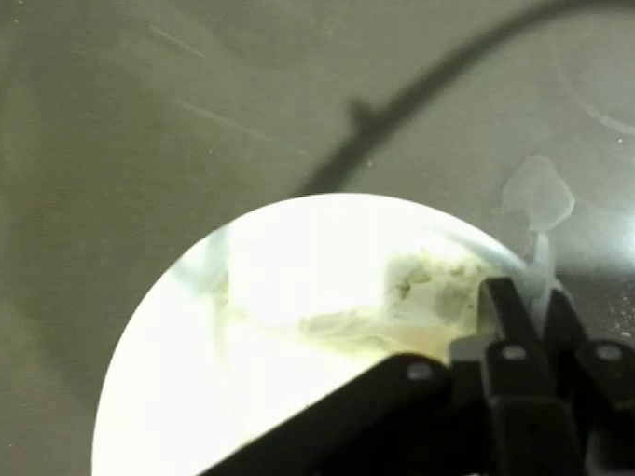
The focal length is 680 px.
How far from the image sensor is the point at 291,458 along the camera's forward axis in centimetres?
9.8

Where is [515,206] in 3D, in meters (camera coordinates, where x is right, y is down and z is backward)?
(0.071, -0.011, -0.238)

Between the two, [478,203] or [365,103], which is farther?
[365,103]

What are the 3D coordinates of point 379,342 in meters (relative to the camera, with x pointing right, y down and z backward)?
(0.019, 0.032, -0.207)

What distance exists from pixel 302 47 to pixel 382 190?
0.068m

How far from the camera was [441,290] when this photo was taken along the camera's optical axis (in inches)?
7.68

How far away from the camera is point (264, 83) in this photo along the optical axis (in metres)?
0.284

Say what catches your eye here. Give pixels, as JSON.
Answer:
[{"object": "measuring spoon", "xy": [541, 251]}]

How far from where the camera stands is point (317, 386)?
0.217 metres

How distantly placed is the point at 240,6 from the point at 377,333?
157mm

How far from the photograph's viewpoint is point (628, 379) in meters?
0.112

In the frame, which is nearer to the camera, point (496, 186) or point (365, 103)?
point (496, 186)

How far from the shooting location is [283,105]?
27.9cm

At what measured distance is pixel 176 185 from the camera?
0.981ft

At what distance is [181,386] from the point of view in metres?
0.223

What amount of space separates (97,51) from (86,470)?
0.605 ft

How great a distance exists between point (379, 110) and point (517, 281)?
4.50 inches

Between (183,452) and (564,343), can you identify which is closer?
(564,343)
